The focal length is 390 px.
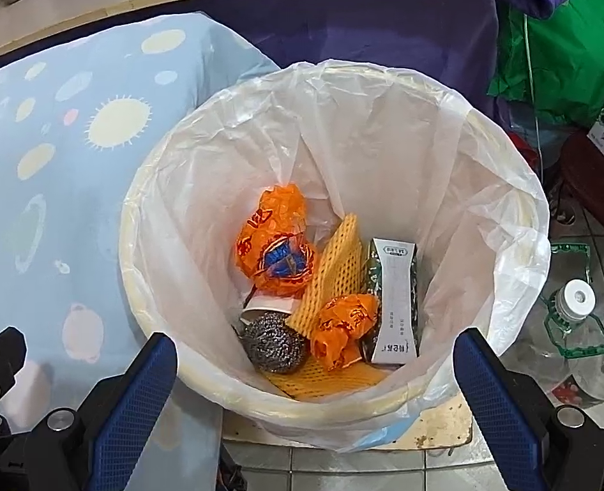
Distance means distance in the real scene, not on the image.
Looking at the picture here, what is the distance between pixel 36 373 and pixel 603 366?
2.917 feet

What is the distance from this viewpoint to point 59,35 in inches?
17.50

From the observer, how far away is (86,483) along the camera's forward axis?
0.174 ft

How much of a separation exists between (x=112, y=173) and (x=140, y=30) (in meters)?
0.246

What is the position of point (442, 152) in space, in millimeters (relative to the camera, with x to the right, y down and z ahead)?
(105, -69, 277)

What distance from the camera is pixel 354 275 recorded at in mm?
368

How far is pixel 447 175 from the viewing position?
0.932ft

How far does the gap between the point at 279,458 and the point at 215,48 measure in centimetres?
82.0

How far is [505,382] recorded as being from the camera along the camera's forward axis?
8.1 centimetres

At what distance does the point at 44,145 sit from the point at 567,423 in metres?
0.419

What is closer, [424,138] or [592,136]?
[424,138]

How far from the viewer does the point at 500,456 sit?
0.241ft

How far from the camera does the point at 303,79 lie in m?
0.279

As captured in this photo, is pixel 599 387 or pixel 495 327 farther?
pixel 599 387

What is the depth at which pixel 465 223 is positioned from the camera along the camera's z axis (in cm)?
25.2

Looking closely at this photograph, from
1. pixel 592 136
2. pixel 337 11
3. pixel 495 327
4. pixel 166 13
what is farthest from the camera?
pixel 592 136

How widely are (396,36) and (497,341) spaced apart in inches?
20.97

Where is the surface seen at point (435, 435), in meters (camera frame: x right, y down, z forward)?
(0.140, 0.204, 0.369)

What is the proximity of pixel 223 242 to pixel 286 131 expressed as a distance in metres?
0.108

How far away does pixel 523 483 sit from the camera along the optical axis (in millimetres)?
61

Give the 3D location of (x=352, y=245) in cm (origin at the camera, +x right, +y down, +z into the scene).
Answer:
(4.8, 0.0, 37.7)

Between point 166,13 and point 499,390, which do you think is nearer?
point 499,390

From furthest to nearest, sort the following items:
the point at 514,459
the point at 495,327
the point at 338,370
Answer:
the point at 338,370 > the point at 495,327 > the point at 514,459
